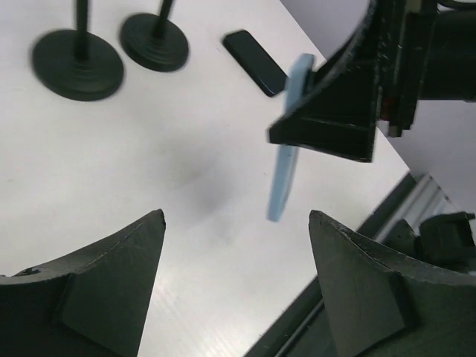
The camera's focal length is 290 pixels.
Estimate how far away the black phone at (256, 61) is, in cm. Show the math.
Physical span ≈ 15.1 cm
Edge pixels: (231, 32), (281, 91)
Span in pixels = √((281 − 231)² + (91 − 32)²) = 77 px
Depth = focal length × physical span ÷ span in pixels = 290 × 15.1 ÷ 77 = 56.9 cm
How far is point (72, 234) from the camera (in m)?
0.311
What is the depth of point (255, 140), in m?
0.490
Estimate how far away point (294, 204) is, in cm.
47.1
